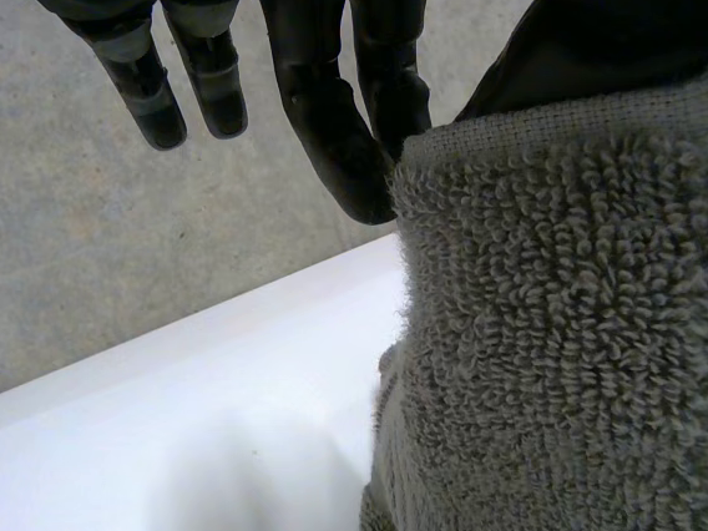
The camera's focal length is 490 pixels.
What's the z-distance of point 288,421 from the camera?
I'd say 31.9cm.
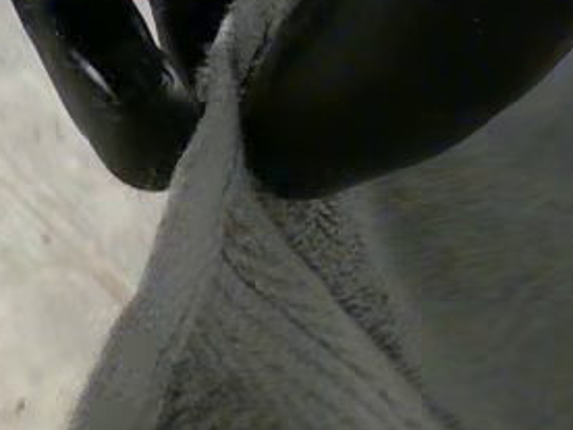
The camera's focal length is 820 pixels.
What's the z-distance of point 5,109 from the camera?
I'd say 86.7cm.
